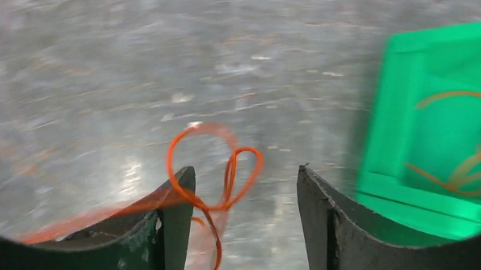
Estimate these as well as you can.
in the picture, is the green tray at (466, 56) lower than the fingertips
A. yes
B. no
B. no
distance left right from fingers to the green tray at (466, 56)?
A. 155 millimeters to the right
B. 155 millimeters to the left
A. 155 millimeters to the right
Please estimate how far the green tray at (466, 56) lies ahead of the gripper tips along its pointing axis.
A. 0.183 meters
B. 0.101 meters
B. 0.101 meters
